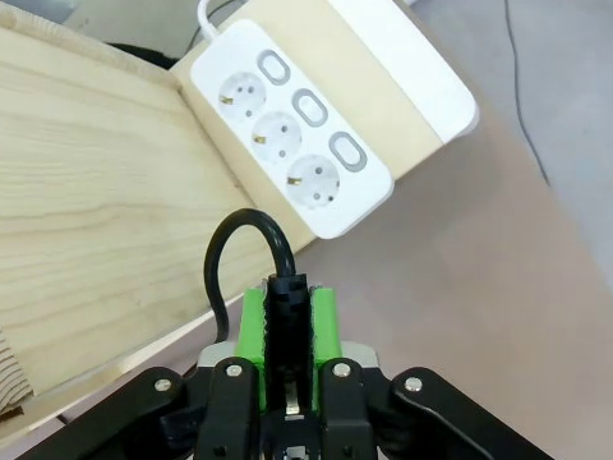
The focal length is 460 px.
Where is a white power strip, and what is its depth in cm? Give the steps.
Pixel: (327, 173)
Endpoints: (253, 157), (326, 98)
Size in the image = √((326 − 253)² + (157 − 98)²) = 94 px
True size ≈ 6.9 cm
Depth = focal length × true size / size in the image = 460 × 6.9 / 94 = 33.8 cm
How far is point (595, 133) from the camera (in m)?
1.095
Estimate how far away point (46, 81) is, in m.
0.220
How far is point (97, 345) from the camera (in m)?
0.146
